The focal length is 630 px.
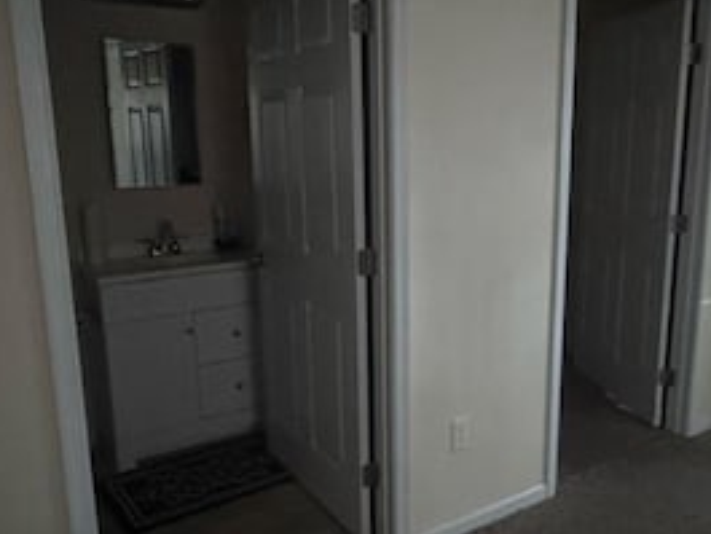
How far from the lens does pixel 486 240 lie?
2137mm

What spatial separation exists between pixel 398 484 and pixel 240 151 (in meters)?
1.90

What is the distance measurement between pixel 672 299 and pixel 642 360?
377 mm

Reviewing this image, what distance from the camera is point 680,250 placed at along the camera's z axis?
110 inches

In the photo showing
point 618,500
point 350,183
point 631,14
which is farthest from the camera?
point 631,14

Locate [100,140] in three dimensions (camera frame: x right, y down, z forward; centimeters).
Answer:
(-112, -57, 300)

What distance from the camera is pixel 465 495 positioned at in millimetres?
2257

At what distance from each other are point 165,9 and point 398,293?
1919 mm

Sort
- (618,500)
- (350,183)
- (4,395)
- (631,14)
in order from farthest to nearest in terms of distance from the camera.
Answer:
1. (631,14)
2. (618,500)
3. (350,183)
4. (4,395)

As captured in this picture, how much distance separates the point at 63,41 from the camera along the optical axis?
2.85 metres

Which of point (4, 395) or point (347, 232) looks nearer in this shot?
point (4, 395)

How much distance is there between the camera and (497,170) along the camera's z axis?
2.11 meters

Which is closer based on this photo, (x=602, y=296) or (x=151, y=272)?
(x=151, y=272)

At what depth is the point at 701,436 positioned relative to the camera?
114 inches

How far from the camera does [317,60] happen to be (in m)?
2.09

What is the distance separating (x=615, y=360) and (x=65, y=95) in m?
2.95

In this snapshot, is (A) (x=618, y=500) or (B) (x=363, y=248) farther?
(A) (x=618, y=500)

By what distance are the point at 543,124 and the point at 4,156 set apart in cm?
161

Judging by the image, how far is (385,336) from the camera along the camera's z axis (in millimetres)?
2022

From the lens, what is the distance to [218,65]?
3169mm

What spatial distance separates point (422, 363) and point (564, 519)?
89cm

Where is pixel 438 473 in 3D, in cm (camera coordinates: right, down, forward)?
(31, 73, 218)

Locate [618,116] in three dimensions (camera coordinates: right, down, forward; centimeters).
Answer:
(134, -75, 304)
